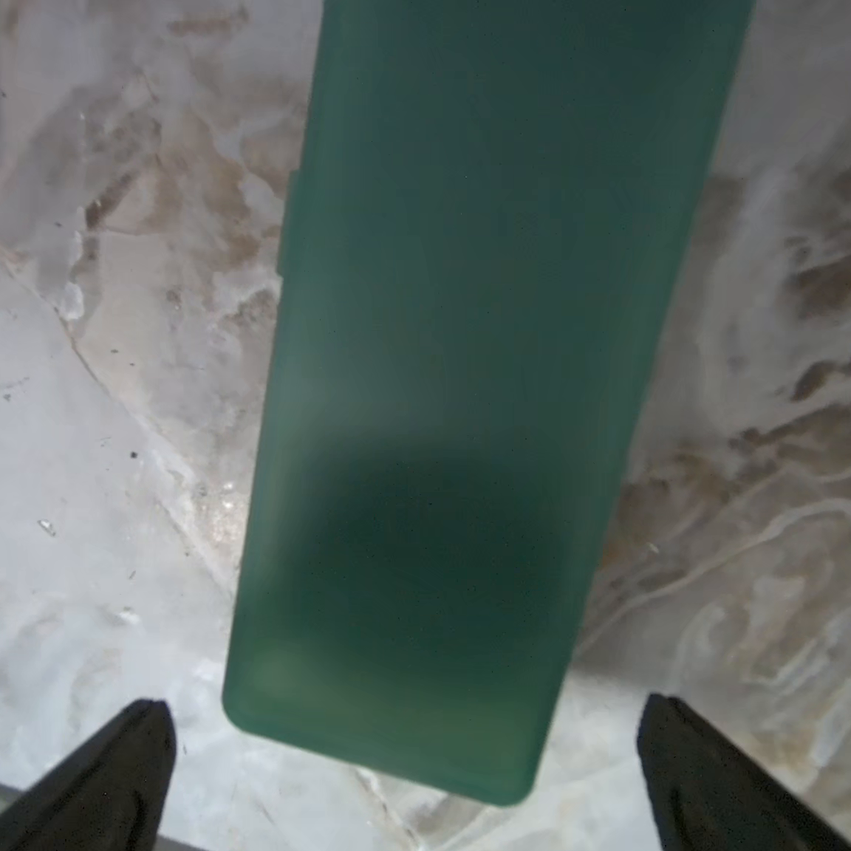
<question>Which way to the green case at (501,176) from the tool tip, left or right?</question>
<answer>right</answer>
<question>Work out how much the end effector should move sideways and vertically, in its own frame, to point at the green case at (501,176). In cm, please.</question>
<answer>right: 1.5 centimetres, then up: 8.7 centimetres</answer>
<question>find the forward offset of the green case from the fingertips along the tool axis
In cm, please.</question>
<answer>around 3.2 centimetres</answer>
